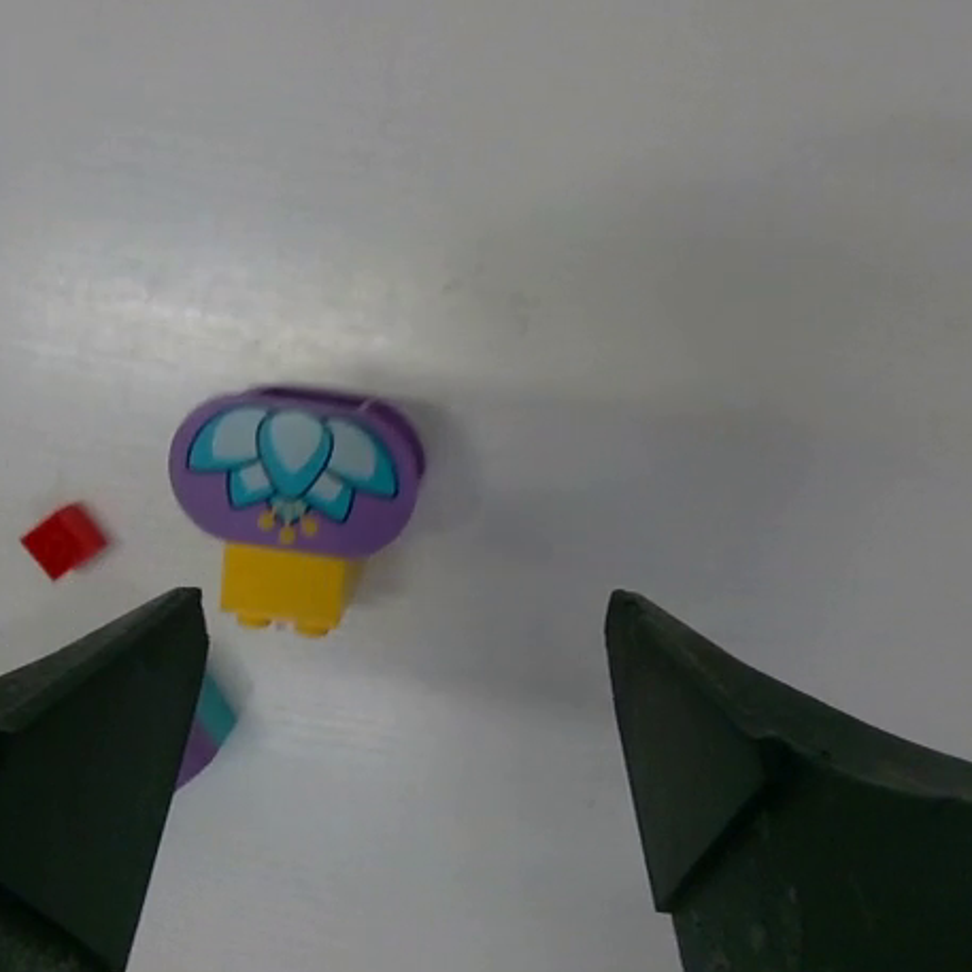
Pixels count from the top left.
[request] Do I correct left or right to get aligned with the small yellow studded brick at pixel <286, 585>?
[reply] left
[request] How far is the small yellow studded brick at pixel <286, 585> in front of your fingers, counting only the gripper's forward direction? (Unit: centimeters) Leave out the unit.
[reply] 4.0
